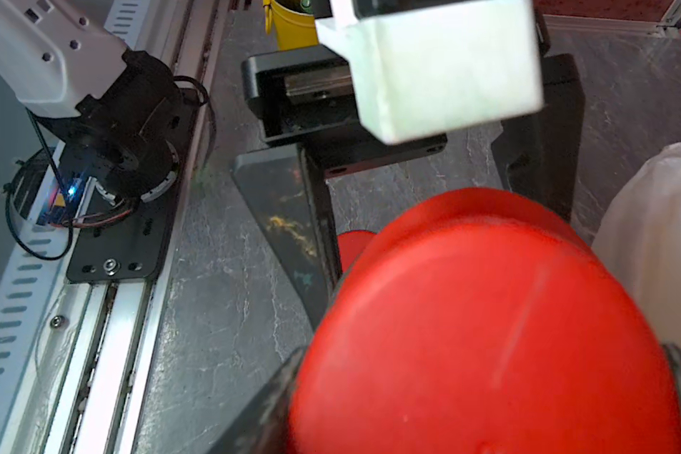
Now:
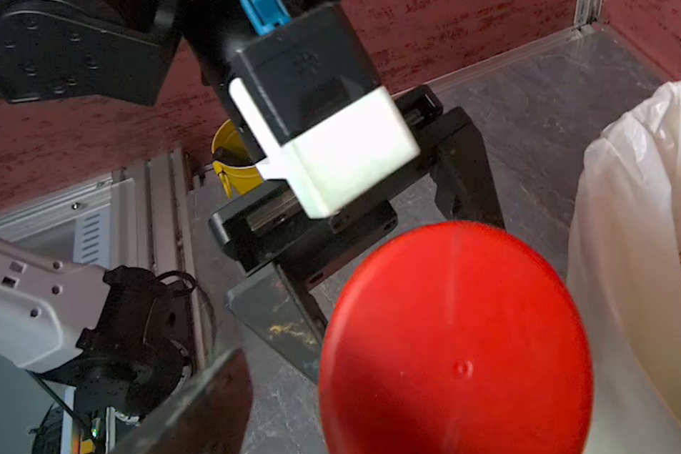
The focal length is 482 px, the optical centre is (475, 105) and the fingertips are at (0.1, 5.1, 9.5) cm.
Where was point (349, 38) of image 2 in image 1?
out of view
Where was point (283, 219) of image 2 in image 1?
[325, 96]
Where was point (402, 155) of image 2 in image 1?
[520, 103]
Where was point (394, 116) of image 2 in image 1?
[530, 43]
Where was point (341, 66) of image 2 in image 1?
out of view
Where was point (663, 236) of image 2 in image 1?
out of view
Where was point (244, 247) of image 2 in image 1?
[271, 106]
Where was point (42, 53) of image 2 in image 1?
out of view
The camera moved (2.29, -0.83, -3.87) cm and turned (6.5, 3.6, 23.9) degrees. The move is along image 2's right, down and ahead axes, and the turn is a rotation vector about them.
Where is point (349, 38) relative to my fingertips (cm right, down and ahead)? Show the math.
In image 1: out of view, so can't triangulate
Depth ≈ 13.7 cm
Right of the camera = (x − centre x) × depth / focal length = (349 − 475) × 13.7 / 482 = -3.6 cm
Down from the camera = (y − centre y) × depth / focal length = (38 − 105) × 13.7 / 482 = -1.9 cm
From the fingertips = (right, down, depth) − fingertips = (-3.6, -1.9, 13.7) − (0.1, 5.1, 9.5) = (-3.7, -7.0, 4.2) cm
If I closed now, would that point be between the fingertips? no
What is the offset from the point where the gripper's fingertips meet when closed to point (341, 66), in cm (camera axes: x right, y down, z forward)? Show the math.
In image 1: out of view, so can't triangulate
Depth ≈ 13.4 cm
Right of the camera = (x − centre x) × depth / focal length = (341 − 475) × 13.4 / 482 = -3.7 cm
Down from the camera = (y − centre y) × depth / focal length = (66 − 105) × 13.4 / 482 = -1.1 cm
From the fingertips = (right, down, depth) − fingertips = (-3.7, -1.1, 13.4) − (0.1, 5.1, 9.5) = (-3.8, -6.2, 3.9) cm
If I closed now, would that point be between the fingertips? no
